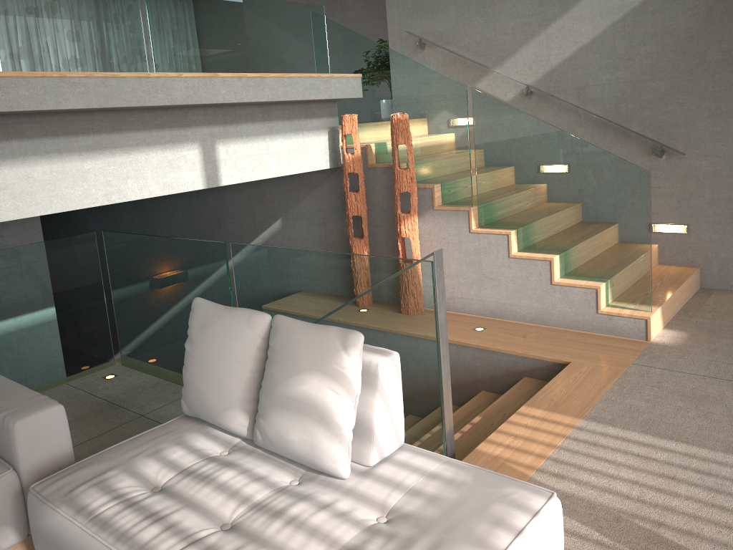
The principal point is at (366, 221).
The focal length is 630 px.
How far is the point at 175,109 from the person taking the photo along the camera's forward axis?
168 inches

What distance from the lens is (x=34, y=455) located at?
244 cm

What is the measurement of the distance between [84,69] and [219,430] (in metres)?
2.31

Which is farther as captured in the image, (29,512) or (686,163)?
(686,163)

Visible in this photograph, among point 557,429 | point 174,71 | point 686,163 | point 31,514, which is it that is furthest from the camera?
point 686,163

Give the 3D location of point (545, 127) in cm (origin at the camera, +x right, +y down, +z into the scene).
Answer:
(126, -67, 445)

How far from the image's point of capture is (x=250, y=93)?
14.4ft

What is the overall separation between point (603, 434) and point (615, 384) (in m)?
0.60

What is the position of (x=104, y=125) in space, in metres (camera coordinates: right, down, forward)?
(-1.60, -0.59, 3.87)

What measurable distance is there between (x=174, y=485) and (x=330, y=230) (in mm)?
3737

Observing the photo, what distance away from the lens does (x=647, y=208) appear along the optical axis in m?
4.12

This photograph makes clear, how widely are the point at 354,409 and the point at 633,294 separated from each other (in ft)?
9.16

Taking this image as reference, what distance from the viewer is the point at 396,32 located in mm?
6670

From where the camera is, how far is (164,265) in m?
3.95

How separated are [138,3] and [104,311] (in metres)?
2.10

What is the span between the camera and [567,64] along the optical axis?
561cm

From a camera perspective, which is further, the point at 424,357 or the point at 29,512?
the point at 424,357

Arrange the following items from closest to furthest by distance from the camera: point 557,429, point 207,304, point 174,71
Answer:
point 207,304
point 557,429
point 174,71

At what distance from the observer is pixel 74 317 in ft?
14.1

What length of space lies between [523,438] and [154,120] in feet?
9.67

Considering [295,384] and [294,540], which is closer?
[294,540]

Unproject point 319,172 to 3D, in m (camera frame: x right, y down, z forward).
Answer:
(-0.43, -0.45, 5.78)

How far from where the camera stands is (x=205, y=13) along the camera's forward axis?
14.1 feet
